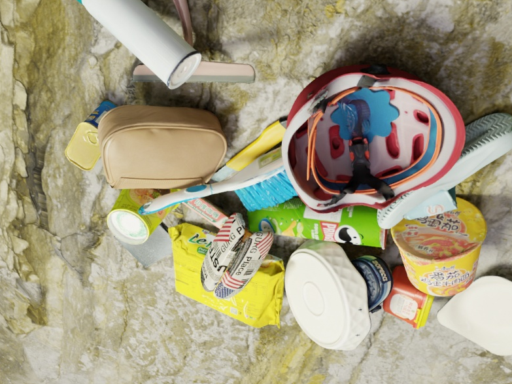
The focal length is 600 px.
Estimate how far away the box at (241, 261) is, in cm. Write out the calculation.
Opposite edges: (245, 222), (204, 289)
True span ≈ 13.5 cm
Apparent span = √((245 - 204)² + (289 - 222)²) = 79 px
Distance from the camera = focal length × true span / apparent span = 600 × 13.5 / 79 = 102.5 cm
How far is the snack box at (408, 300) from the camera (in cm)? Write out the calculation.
Opposite edges: (392, 275), (434, 298)
True span ≈ 8.5 cm
Apparent span = √((434 - 392)² + (298 - 275)²) = 48 px
Distance from the camera = focal length × true span / apparent span = 600 × 8.5 / 48 = 106.2 cm
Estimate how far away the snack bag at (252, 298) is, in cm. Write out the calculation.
Opposite edges: (172, 255), (282, 298)
True span ≈ 22.7 cm
Apparent span = √((282 - 172)² + (298 - 255)²) = 118 px
Distance from the camera = focal length × true span / apparent span = 600 × 22.7 / 118 = 115.4 cm
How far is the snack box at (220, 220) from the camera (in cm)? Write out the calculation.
Opposite edges: (191, 200), (245, 239)
True span ≈ 11.9 cm
Apparent span = √((245 - 191)² + (239 - 200)²) = 67 px
Distance from the camera = focal length × true span / apparent span = 600 × 11.9 / 67 = 106.6 cm
